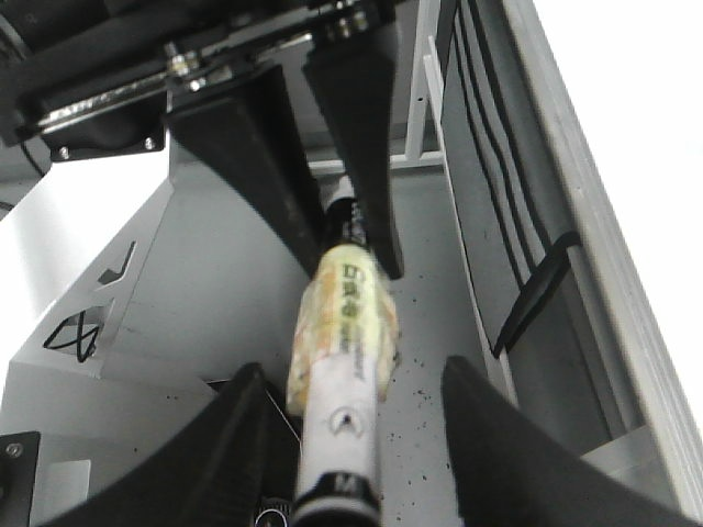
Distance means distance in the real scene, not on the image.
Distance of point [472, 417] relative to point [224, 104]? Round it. Straight line: 0.09 meters.
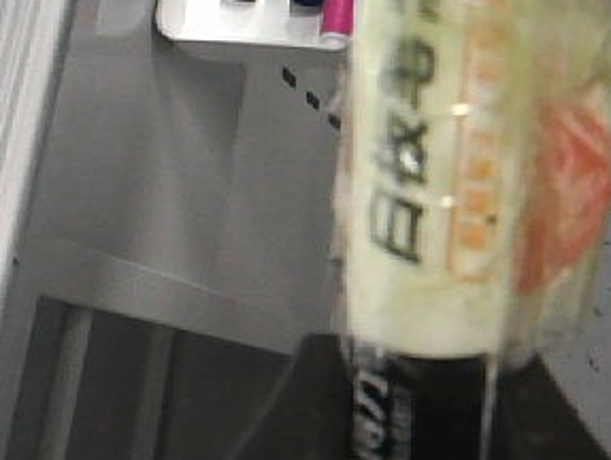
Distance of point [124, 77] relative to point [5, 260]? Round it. Straight line: 0.15 meters.
